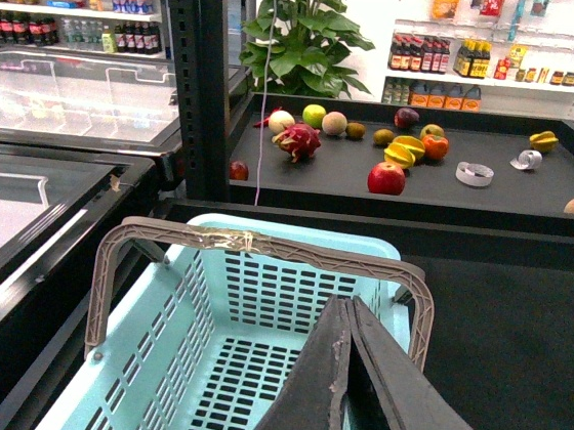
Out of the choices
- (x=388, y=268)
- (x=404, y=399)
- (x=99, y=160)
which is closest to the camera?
(x=404, y=399)

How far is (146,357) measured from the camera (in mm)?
433

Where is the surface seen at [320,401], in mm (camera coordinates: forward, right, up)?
(63, 5, -30)

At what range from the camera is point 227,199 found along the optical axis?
0.934 meters

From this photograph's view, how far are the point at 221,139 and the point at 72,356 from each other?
0.484 m

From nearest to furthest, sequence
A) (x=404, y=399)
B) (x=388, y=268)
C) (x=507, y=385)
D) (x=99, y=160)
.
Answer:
(x=404, y=399) → (x=388, y=268) → (x=507, y=385) → (x=99, y=160)

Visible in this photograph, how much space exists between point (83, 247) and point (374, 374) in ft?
1.971

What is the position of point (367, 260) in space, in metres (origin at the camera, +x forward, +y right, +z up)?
(0.313, 0.062, -0.035)

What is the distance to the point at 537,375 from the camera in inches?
24.10

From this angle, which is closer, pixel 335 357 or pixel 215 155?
pixel 335 357

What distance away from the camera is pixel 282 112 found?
137.9cm

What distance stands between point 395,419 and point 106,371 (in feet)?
1.212

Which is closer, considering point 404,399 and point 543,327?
point 404,399

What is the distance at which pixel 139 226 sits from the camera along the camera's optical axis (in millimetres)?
347

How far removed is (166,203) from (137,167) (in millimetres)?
98

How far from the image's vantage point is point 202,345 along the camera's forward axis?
589 mm

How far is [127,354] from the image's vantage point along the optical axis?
15.65 inches

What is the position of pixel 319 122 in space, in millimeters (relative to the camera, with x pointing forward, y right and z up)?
(1468, 116, 329)

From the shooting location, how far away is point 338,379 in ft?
0.223

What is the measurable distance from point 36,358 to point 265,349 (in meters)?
0.302

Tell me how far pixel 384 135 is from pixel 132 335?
1.162m

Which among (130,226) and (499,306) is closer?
(130,226)

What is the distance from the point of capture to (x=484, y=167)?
1236 millimetres
